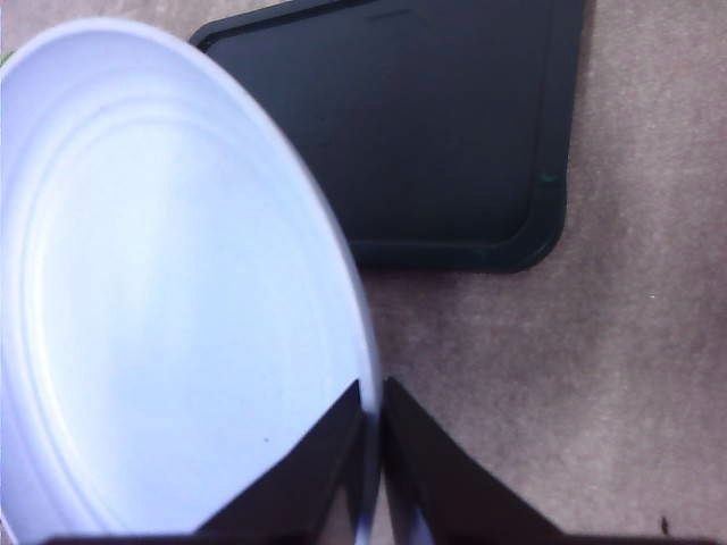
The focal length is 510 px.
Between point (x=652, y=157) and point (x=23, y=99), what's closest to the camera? point (x=23, y=99)
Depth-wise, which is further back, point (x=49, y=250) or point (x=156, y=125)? point (x=49, y=250)
